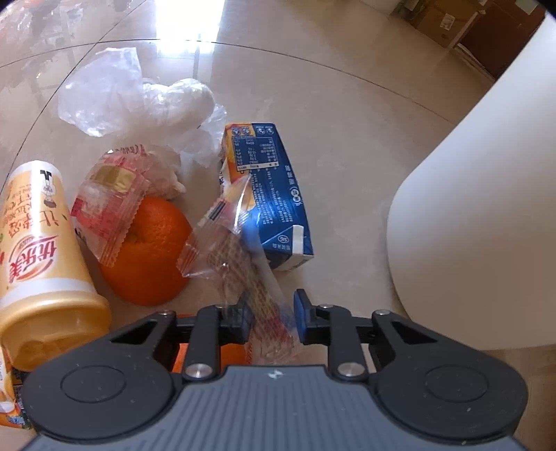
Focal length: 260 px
farther target (the spot at pixel 315,73, the spot at pixel 382,291)	the spot at pixel 315,73
the spot at pixel 166,134 distance from lens	16.8 cm
the spot at pixel 103,261 depth value	12.3 cm
the spot at pixel 286,104 range from camera	27.6 cm
